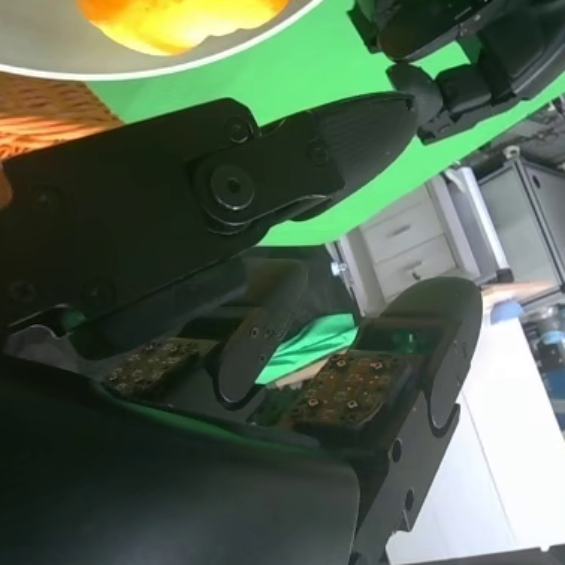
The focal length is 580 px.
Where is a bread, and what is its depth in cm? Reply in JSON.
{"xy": [181, 3], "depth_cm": 19.8}
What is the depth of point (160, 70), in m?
0.256
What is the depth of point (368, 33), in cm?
31.8
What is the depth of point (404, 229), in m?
2.259
